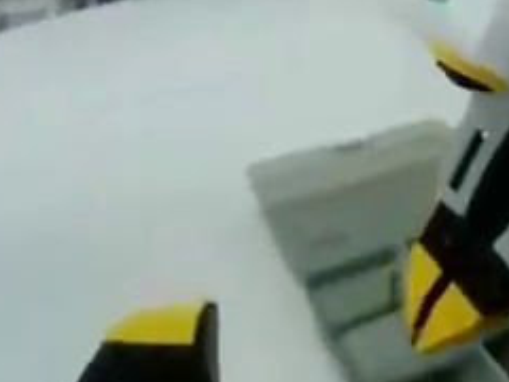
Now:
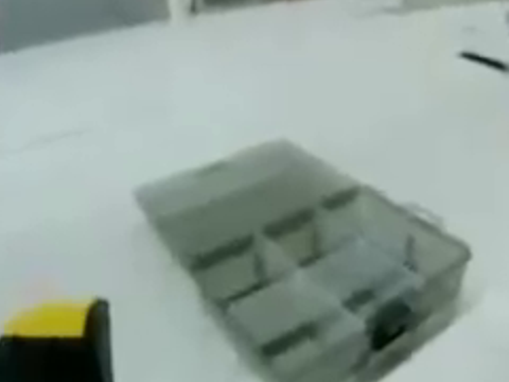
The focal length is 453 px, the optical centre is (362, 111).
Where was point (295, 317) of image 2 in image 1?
[426, 358]
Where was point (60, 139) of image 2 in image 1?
[173, 95]
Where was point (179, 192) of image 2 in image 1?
[304, 172]
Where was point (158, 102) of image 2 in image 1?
[289, 61]
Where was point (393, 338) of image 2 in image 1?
out of view
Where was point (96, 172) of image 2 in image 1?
[209, 138]
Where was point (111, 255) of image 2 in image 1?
[211, 243]
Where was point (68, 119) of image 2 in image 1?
[186, 74]
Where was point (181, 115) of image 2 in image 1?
[315, 77]
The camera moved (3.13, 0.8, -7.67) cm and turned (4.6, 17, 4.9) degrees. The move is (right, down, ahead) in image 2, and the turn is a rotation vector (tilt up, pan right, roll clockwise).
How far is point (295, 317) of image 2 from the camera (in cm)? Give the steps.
Same point in image 1: (426, 358)
Lens distortion: too large to triangulate
Estimated depth ≈ 29.4 cm
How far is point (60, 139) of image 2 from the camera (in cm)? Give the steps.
Same point in image 1: (173, 95)
Lens distortion: too large to triangulate
Estimated depth ≈ 50.3 cm
